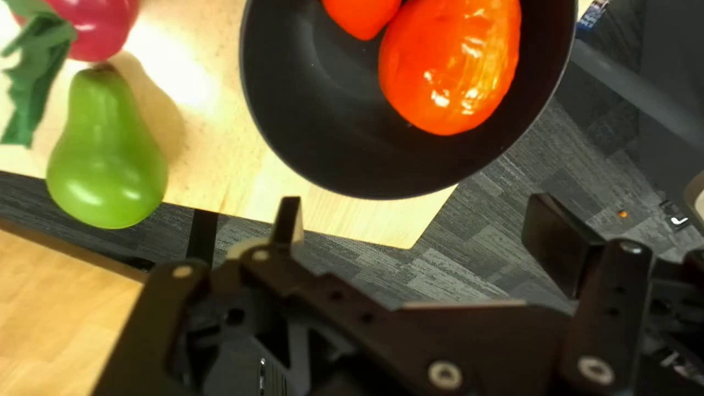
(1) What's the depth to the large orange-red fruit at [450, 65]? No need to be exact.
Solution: 201 mm
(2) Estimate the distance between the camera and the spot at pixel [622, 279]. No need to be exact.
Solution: 95 mm
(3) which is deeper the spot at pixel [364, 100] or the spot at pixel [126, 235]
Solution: the spot at pixel [126, 235]
